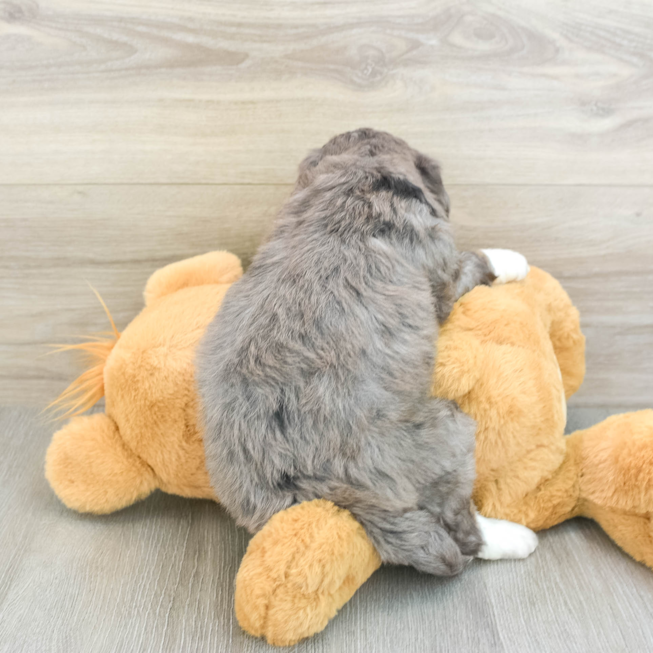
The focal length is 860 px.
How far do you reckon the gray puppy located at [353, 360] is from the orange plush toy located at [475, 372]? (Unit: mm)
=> 91 millimeters
